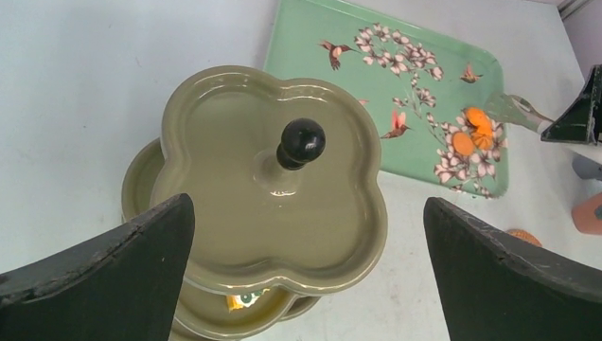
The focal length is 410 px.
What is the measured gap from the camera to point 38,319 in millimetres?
66

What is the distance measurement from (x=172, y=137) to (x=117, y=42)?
0.383m

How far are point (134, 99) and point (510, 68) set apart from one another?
0.704 metres

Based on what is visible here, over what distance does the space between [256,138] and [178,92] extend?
7.0 cm

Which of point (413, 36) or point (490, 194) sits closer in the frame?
point (490, 194)

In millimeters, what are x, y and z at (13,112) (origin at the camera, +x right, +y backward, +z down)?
(-371, -529, -76)

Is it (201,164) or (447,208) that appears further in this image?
(201,164)

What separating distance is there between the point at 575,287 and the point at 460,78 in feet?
2.468

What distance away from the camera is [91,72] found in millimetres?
572

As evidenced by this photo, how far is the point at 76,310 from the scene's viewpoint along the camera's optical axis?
0.076 metres

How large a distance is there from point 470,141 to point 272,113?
484mm

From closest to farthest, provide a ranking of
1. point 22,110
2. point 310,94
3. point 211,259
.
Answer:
point 211,259
point 310,94
point 22,110

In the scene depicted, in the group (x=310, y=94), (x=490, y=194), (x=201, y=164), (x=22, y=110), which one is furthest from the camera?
(x=490, y=194)

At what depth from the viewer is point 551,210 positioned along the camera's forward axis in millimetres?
712

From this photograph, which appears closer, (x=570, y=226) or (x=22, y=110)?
(x=22, y=110)

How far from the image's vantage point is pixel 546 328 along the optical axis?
0.241ft

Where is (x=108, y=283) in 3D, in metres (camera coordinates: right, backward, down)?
(-0.041, -0.088, 0.024)

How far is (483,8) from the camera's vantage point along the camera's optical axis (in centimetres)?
83.8

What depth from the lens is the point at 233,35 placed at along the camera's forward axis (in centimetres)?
65.2

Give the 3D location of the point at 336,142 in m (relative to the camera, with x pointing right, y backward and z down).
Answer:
(0.031, -0.351, -0.024)

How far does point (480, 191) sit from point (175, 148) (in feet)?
1.816

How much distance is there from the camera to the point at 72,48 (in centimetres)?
57.6

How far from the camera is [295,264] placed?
30.0 centimetres
